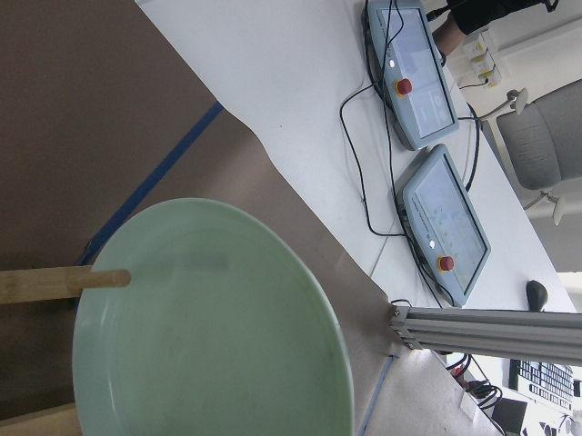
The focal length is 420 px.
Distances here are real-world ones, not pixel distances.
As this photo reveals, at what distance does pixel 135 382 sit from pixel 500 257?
3.549 ft

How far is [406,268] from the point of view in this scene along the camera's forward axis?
0.828 metres

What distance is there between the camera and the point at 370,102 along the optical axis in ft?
2.670

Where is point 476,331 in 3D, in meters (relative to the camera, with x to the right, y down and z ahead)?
(0.224, 0.136, 0.512)

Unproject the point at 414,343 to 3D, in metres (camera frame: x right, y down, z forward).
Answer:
(0.175, 0.177, 0.601)

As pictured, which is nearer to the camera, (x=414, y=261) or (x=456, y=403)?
(x=456, y=403)

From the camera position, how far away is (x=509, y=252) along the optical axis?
1167mm

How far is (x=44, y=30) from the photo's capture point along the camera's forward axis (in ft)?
1.133

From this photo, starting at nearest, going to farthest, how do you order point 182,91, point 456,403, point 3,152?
point 3,152 → point 182,91 → point 456,403

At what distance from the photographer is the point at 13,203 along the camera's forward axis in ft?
1.040

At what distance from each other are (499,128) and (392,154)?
57.00 inches

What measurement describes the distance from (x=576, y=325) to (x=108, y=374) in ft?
1.485

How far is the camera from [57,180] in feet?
1.115

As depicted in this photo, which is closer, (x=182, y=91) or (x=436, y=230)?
(x=182, y=91)

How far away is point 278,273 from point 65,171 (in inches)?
9.13

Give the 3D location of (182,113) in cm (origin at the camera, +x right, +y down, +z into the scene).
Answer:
(-10.9, -10.6, 42.2)

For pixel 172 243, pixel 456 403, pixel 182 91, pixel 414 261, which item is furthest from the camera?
pixel 414 261

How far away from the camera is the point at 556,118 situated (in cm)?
188.1

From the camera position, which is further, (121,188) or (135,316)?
(121,188)

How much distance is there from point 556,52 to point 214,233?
8.047 feet

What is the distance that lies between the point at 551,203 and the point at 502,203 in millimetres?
1222

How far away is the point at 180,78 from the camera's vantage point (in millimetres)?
424

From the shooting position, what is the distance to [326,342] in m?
0.196
